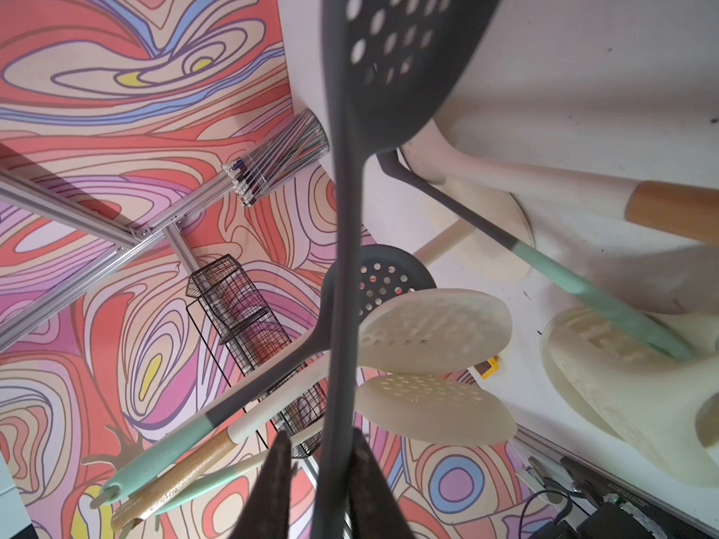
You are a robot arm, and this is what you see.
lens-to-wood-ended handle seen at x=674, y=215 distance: 116 mm
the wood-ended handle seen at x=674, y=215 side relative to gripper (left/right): right
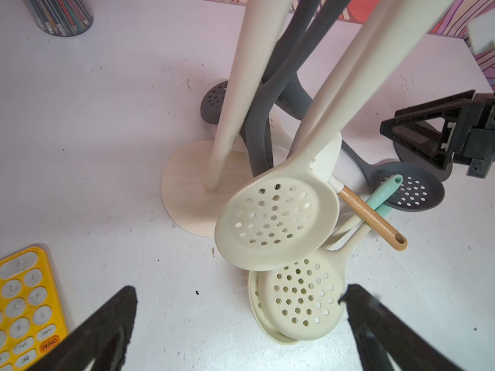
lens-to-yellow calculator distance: 215 mm
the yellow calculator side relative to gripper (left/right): left
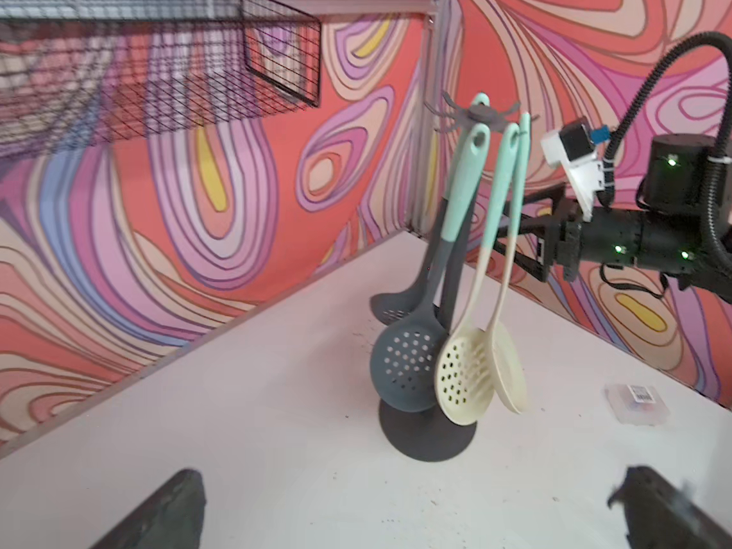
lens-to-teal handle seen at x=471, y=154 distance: 361 mm
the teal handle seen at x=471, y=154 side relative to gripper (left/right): right
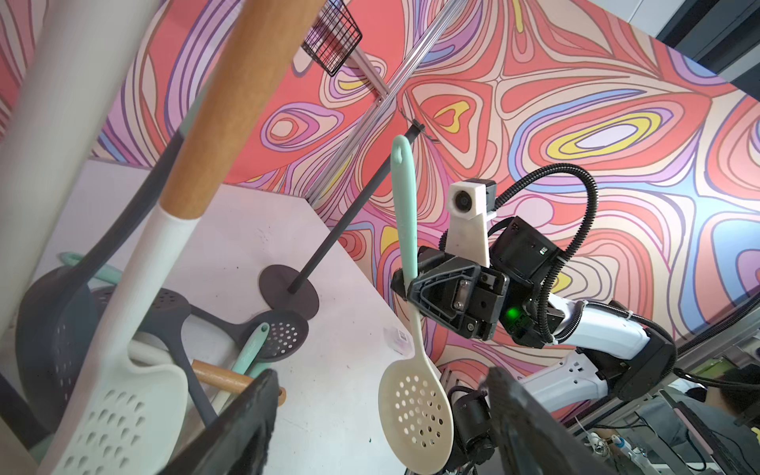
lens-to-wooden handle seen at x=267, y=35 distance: 82 mm
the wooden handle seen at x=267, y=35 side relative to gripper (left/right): left
